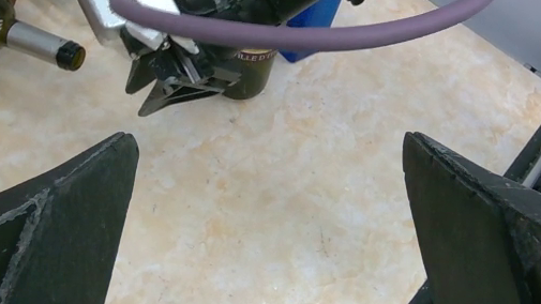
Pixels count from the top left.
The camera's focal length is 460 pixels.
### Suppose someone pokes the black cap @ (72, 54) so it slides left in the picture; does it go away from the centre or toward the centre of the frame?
Away from the centre.

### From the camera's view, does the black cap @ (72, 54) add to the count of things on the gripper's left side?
Yes.

